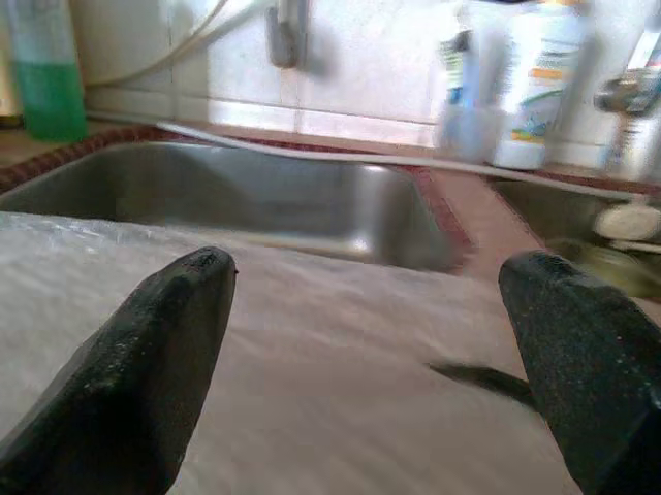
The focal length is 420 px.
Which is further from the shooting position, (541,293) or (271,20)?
(271,20)

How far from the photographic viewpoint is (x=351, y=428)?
148mm

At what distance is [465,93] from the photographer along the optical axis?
20.08 inches

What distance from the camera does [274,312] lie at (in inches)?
7.83

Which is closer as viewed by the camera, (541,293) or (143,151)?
(541,293)

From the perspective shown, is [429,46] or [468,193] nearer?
[468,193]

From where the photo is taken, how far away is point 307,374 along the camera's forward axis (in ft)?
0.55

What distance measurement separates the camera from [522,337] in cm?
9.2

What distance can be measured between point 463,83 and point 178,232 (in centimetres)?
40.2

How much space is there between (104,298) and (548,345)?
18.7 cm

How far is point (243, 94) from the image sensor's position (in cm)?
61.8

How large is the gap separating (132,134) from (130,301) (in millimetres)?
559

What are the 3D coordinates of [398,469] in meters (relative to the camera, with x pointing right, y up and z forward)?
(0.023, -0.076, 0.138)

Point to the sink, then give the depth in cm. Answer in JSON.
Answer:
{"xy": [258, 201], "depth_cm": 59.4}

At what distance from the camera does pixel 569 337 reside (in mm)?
74

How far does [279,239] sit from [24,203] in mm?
310

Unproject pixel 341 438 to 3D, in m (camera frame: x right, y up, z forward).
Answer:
(0.004, -0.069, 0.145)

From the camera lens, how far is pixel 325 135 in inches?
25.18
